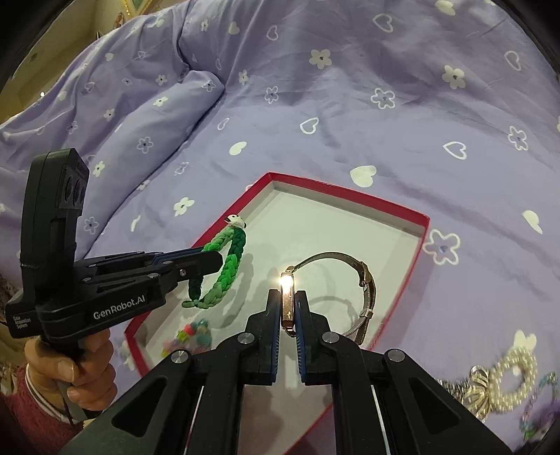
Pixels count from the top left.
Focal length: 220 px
When the spot at pixel <393, 135> and the spot at pixel <438, 318> are compared by camera distance, the farther is the spot at pixel <393, 135>.
The picture puts the spot at pixel <411, 265> at a depth of 15 centimetres.
Of the spot at pixel <367, 281> and the spot at pixel <415, 149>, the one sitting further away is the spot at pixel <415, 149>.
Measured in 3D, the distance from the spot at pixel <438, 318> to the spot at pixel <411, 265> is 5 centimetres.
The nearer to the camera, of the spot at pixel <166, 261> and the spot at pixel <375, 180>, is the spot at pixel <166, 261>.
The estimated distance from the spot at pixel <375, 180> to the spot at pixel <166, 261> is 25 centimetres.
